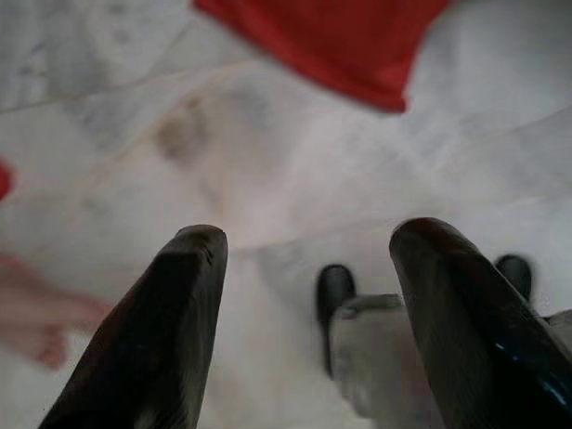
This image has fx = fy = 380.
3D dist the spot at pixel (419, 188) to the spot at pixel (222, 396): 494 millimeters
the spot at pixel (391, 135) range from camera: 640 millimeters
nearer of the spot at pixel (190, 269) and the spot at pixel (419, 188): the spot at pixel (190, 269)
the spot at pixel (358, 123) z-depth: 642 millimeters
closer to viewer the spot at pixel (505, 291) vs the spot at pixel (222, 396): the spot at pixel (505, 291)
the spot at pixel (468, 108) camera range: 643 millimeters
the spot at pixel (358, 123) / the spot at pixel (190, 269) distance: 612 millimeters
